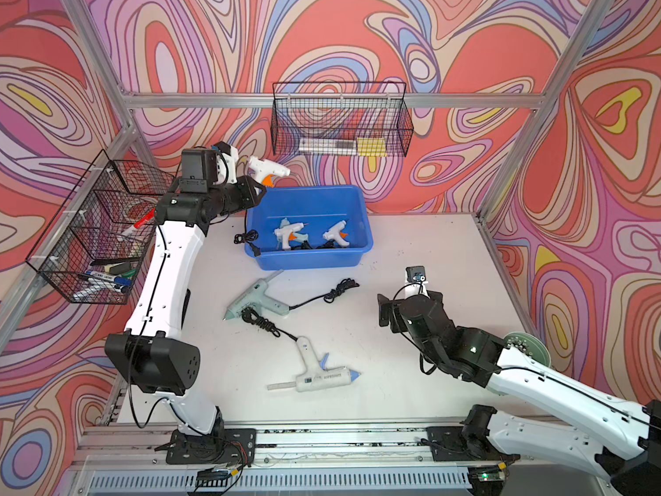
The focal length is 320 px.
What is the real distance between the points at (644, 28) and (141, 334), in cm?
109.1
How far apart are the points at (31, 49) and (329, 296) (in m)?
0.886
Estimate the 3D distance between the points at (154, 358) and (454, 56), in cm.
97.1
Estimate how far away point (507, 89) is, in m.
0.914
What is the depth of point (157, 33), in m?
0.799
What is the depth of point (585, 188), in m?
0.797
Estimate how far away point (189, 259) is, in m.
0.508
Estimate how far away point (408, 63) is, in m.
0.868
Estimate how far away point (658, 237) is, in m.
0.630
